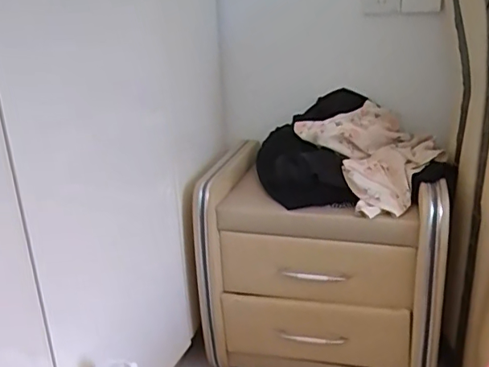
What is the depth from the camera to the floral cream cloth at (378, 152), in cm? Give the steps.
Opposite edges: (322, 119), (398, 217)
Real size across the line of sight ≈ 23.2 cm
Size in the image = √((398 - 322)² + (217 - 119)²) = 124 px
Focal length ≈ 520 px
Depth = focal length × real size / size in the image = 520 × 23.2 / 124 = 97.3 cm
